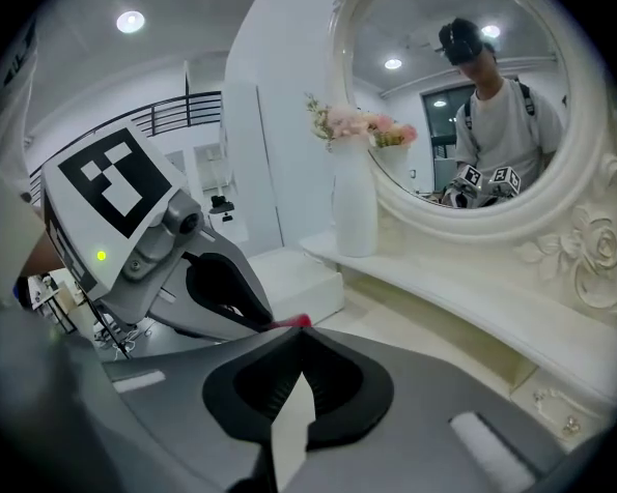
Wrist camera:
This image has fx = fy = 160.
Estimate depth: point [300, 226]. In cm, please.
Depth: 83.6 cm.
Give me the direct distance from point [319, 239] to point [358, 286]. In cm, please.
~18.4 cm
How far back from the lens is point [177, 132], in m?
About 1.992 m from the camera.
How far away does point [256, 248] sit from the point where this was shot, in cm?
Its depth is about 103.9 cm.
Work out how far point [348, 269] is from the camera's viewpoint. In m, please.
I'd say 0.373 m.
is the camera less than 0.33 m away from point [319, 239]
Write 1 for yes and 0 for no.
0
